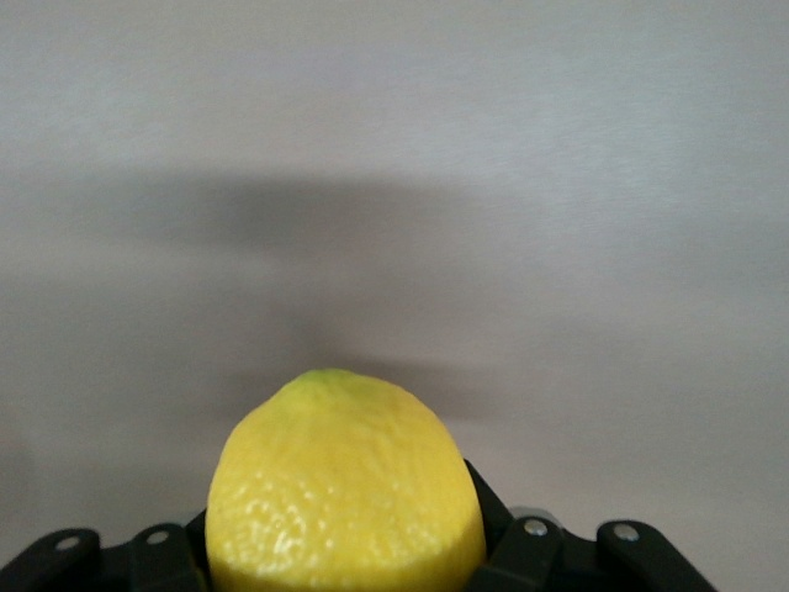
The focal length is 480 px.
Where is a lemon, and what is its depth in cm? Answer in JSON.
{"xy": [343, 487], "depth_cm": 9.6}
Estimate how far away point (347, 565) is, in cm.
9.1
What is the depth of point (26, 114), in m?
0.211
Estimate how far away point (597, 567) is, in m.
0.097
